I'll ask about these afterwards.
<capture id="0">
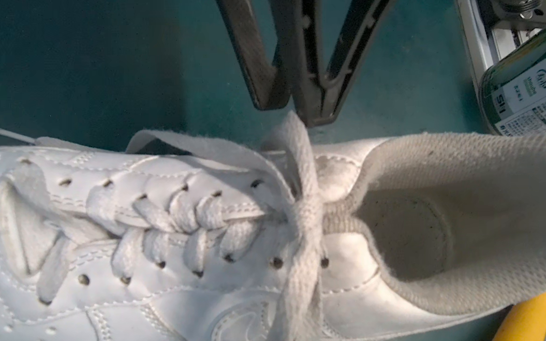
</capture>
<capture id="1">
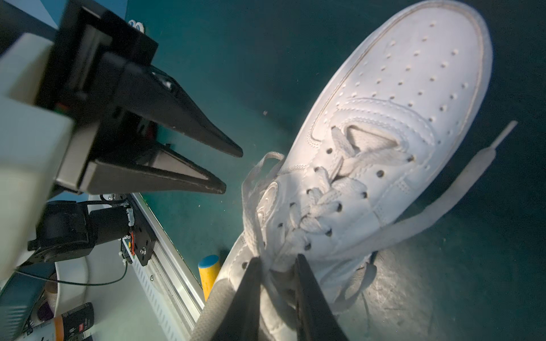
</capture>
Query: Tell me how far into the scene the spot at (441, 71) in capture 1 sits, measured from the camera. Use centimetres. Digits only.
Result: 9.2
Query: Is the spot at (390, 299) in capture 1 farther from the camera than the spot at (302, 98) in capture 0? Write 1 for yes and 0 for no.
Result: 1
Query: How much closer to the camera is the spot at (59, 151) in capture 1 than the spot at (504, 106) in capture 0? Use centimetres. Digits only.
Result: 14.5
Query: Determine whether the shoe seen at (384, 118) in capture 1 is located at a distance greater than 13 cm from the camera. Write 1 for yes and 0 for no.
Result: 0
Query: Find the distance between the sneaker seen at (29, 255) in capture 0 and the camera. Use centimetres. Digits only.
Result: 9.7
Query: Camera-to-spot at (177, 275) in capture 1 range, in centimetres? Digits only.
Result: 32.4
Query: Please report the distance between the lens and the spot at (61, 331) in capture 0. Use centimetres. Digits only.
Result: 9.8
